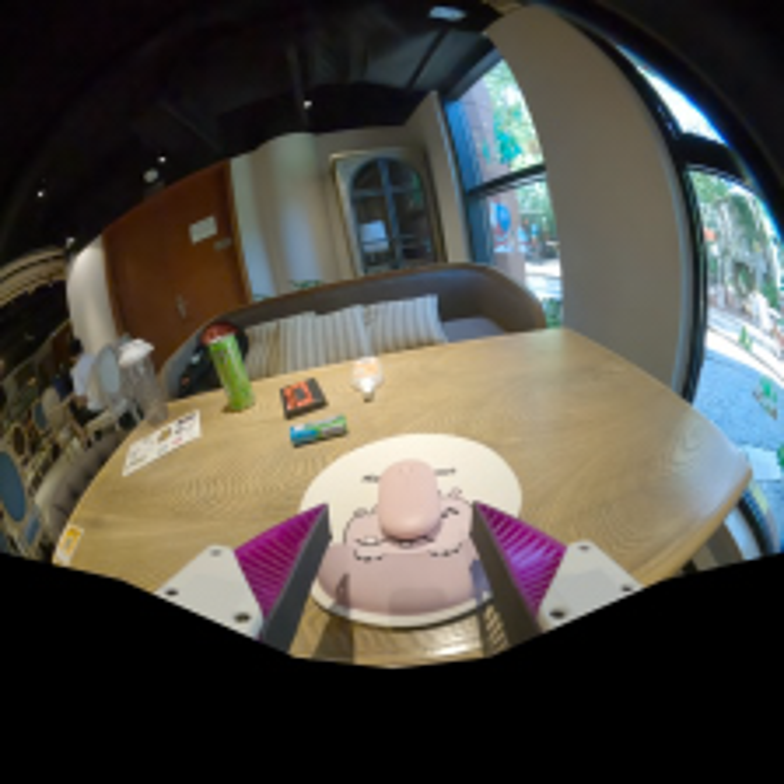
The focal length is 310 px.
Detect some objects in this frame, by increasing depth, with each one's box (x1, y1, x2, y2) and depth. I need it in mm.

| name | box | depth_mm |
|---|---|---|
| round mouse pad | [301, 434, 522, 626] | 208 |
| pink computer mouse | [378, 458, 441, 539] | 284 |
| blue green small package | [290, 416, 346, 448] | 420 |
| green cylindrical can | [210, 336, 256, 410] | 521 |
| black red box | [280, 378, 326, 420] | 537 |
| white printed paper | [122, 410, 200, 476] | 539 |
| striped cushion | [368, 294, 448, 354] | 1319 |
| striped cushion | [276, 312, 326, 374] | 1333 |
| striped cushion | [318, 304, 371, 364] | 1340 |
| striped cushion | [245, 322, 280, 382] | 1485 |
| grey sofa | [158, 262, 546, 399] | 1491 |
| arched glass cabinet | [332, 150, 444, 276] | 2265 |
| white printed paper | [189, 217, 217, 245] | 2427 |
| brown wooden door | [105, 164, 248, 368] | 2523 |

